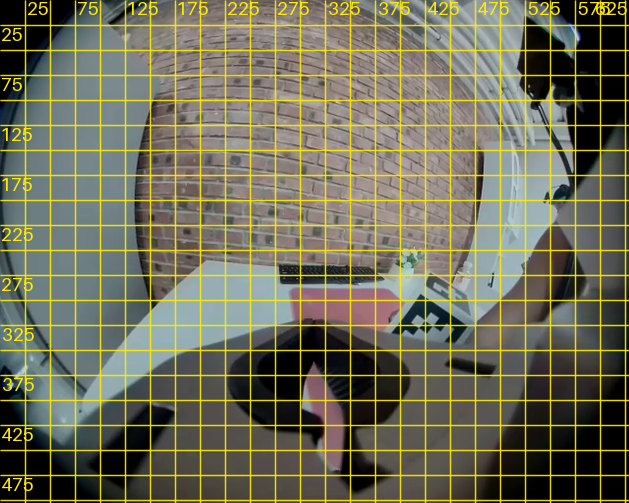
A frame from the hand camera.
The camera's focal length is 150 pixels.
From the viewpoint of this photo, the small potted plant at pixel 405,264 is 57.6 centimetres away.
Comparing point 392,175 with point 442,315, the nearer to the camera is point 442,315.
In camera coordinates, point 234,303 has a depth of 34.6 centimetres.
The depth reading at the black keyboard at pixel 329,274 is 56.8 centimetres.
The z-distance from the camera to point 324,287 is 51.0 centimetres.
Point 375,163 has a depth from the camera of 58.5 centimetres.
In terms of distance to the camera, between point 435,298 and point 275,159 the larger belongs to point 275,159.
